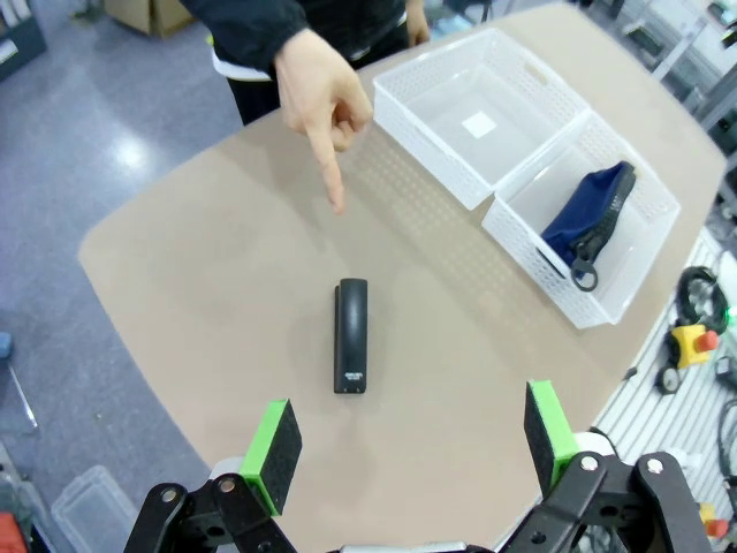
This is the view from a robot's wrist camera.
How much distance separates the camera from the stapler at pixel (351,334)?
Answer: That's 41 centimetres.
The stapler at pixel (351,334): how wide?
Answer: The stapler at pixel (351,334): about 3 centimetres.
